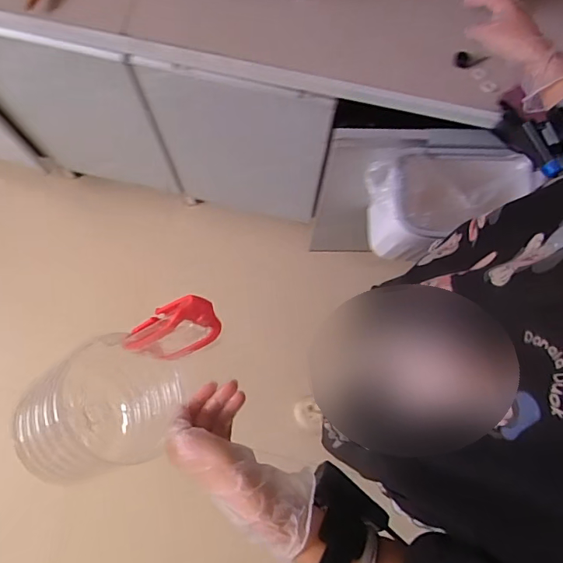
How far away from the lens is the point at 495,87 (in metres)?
0.77

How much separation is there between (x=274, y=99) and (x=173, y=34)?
0.666 feet

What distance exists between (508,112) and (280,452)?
102.8cm

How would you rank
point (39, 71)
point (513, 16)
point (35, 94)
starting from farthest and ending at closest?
point (35, 94), point (39, 71), point (513, 16)

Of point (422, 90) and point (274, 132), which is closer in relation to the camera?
point (422, 90)

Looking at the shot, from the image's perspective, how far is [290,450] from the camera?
4.369ft

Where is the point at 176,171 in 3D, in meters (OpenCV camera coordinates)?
(-0.270, -0.284, 1.188)

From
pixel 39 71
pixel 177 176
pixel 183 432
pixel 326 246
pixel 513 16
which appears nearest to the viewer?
pixel 183 432

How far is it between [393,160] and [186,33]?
1.330 feet

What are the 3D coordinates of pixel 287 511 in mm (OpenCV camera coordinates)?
(4, 175, 351)

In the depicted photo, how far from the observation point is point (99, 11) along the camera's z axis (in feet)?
2.50

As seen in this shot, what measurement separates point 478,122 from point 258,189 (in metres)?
0.57

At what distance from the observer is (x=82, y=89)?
0.97m

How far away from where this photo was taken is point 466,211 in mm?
807

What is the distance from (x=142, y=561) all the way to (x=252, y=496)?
5.197 feet

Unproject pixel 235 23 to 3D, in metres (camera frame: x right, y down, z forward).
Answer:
(-0.077, -0.428, 0.766)

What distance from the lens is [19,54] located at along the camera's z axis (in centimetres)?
90.2

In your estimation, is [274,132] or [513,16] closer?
[513,16]

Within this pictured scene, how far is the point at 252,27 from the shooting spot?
76.8cm

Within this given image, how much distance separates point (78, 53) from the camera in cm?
85.0

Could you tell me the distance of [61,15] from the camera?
30.38 inches

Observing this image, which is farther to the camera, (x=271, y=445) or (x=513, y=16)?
(x=271, y=445)

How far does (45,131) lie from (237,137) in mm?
560
